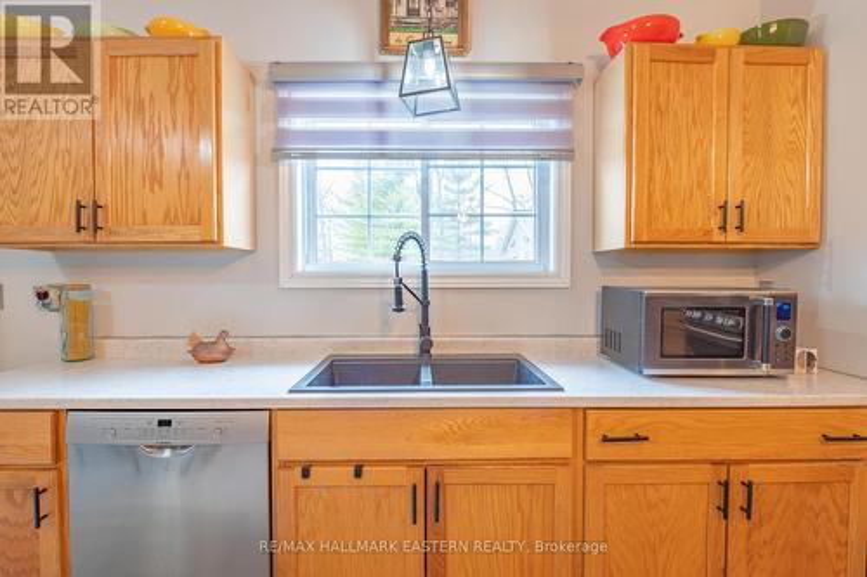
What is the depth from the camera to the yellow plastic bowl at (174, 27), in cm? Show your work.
Edges: (145, 30), (210, 32)
Actual span across the line of sight ≈ 23.1 cm
Span in the image = √((210 − 145)² + (32 − 30)²) = 65 px
Focal length ≈ 460 px
Distance = focal length × actual span ÷ span in the image = 460 × 23.1 ÷ 65 = 163.5 cm
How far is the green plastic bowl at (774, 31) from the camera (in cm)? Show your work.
Edges: (742, 32), (809, 31)
Actual span across the line of sight ≈ 24.7 cm
Span in the image = √((809 − 742)² + (32 − 31)²) = 67 px
Distance = focal length × actual span ÷ span in the image = 460 × 24.7 ÷ 67 = 169.6 cm
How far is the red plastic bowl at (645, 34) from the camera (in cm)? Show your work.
Edges: (600, 42), (680, 24)
Actual span across the line of sight ≈ 30.4 cm
Span in the image = √((680 − 600)² + (42 − 24)²) = 82 px
Distance = focal length × actual span ÷ span in the image = 460 × 30.4 ÷ 82 = 170.5 cm
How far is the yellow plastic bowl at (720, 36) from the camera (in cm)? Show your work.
Edges: (695, 37), (740, 36)
Actual span across the line of sight ≈ 16.4 cm
Span in the image = √((740 − 695)² + (37 − 36)²) = 45 px
Distance = focal length × actual span ÷ span in the image = 460 × 16.4 ÷ 45 = 167.6 cm
